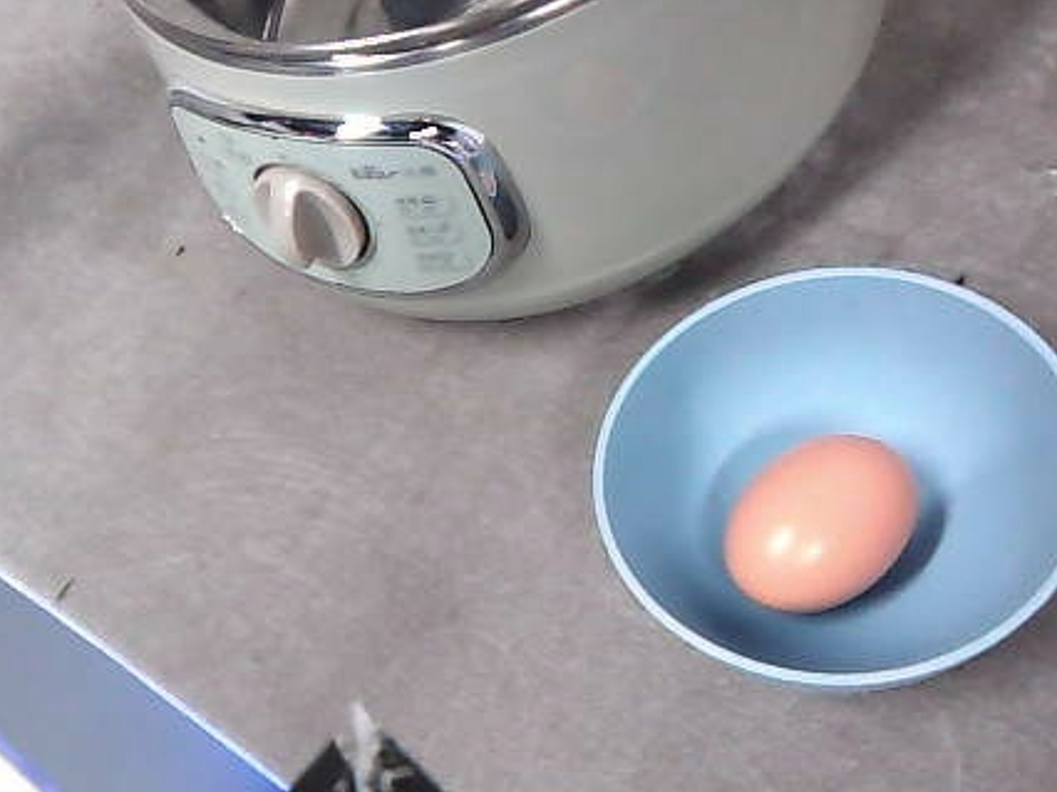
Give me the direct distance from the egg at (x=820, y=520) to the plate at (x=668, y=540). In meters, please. 0.044 meters
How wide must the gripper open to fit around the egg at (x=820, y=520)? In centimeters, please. 5.7 centimeters
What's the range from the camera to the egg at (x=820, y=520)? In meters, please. 0.306 meters
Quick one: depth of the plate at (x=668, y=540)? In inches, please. 13.1 inches
